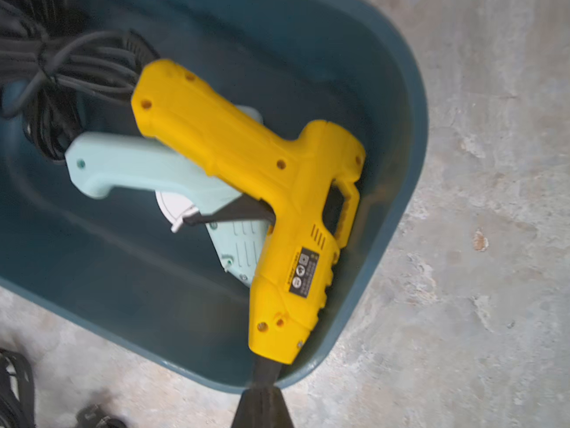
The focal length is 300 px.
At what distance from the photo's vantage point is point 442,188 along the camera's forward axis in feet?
0.594

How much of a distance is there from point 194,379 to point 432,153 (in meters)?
0.176

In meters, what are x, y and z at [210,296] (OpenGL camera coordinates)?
(-0.053, -0.054, -0.200)

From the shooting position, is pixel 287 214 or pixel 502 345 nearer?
pixel 287 214

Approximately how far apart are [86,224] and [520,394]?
0.314 m

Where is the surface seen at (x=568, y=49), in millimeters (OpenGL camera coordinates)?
(140, 76, -165)

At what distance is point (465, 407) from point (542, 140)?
163 millimetres

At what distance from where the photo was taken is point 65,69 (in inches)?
5.89

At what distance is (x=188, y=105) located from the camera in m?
0.131

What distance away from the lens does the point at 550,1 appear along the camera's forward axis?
0.162 meters

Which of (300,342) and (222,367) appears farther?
(222,367)

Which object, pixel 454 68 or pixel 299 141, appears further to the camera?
pixel 454 68

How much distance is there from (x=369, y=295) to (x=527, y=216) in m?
0.096

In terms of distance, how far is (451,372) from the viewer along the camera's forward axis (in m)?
0.202

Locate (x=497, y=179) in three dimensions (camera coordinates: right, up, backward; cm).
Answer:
(11.8, 1.7, -17.8)

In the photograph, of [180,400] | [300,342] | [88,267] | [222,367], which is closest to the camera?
[300,342]

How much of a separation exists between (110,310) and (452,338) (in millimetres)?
213

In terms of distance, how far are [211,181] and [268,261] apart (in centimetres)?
5.0

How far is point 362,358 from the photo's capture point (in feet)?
0.676

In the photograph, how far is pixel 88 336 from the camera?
0.743 feet

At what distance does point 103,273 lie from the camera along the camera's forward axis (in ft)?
0.595

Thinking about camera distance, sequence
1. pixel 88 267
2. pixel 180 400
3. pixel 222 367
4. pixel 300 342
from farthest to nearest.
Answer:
pixel 180 400
pixel 88 267
pixel 222 367
pixel 300 342

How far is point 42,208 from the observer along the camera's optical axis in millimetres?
201
